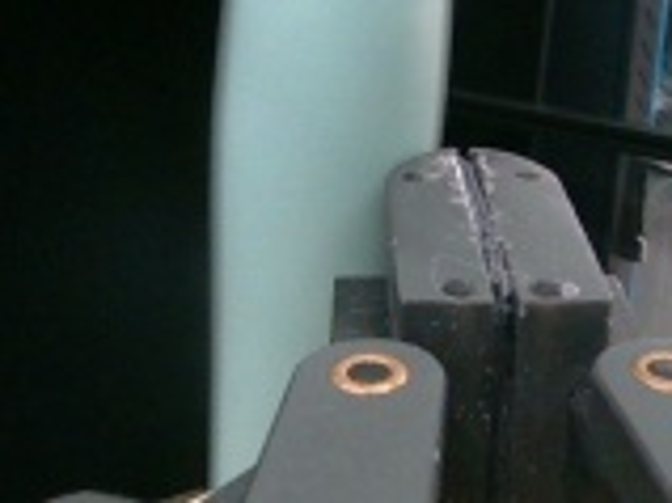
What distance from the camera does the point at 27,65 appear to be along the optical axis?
117.5cm

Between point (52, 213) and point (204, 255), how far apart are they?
9.54 inches

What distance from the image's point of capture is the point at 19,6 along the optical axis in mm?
1140

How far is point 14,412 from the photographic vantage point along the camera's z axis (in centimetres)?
132.9

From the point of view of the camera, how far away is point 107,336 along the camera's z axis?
1.368m

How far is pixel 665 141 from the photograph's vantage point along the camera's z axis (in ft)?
3.761

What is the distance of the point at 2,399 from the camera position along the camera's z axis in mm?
1313

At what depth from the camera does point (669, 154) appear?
114.7cm

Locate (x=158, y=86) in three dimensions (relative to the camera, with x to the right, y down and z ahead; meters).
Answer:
(-0.243, -0.230, 1.290)

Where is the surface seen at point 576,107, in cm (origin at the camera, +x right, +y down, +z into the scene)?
(38.7, -23.0, 143.5)

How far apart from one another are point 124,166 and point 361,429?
127.2 centimetres

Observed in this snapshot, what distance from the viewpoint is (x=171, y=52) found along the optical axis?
1285 millimetres

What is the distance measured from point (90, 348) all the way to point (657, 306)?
43.02 inches

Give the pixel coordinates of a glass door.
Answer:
(669, 99)
